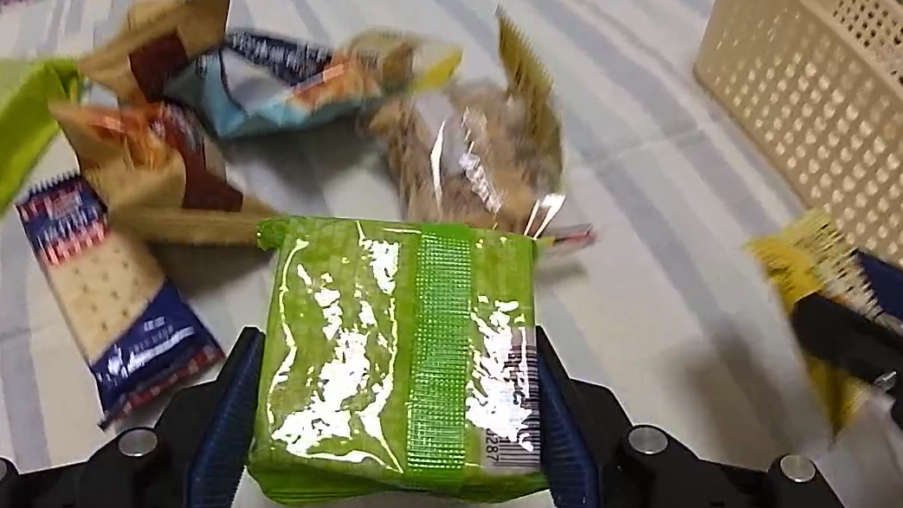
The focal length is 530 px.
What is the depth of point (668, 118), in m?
0.283
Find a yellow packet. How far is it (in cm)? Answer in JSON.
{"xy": [806, 271], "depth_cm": 12.9}
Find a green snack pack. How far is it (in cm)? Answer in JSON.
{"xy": [395, 357], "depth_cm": 10.0}
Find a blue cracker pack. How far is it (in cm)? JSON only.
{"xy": [118, 279], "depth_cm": 18.8}
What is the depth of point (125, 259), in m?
0.194
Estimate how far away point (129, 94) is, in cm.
21.8
